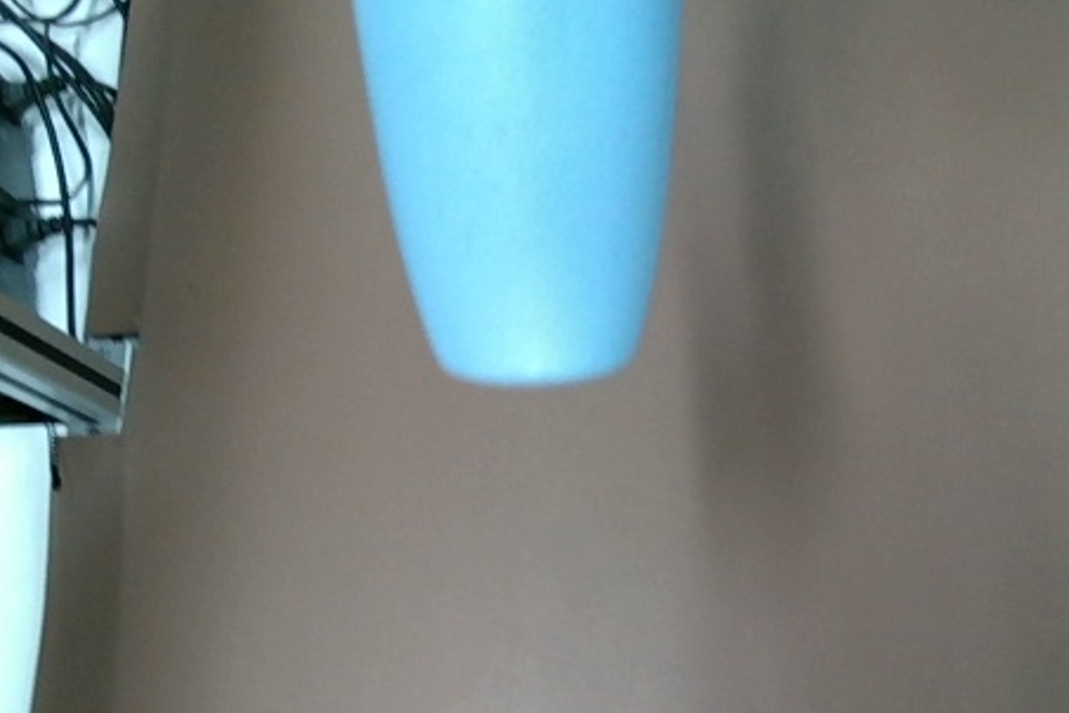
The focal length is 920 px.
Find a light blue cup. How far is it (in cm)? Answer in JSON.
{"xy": [520, 20], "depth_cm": 20.7}
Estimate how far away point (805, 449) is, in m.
0.594
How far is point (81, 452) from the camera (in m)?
0.636
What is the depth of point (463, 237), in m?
0.227
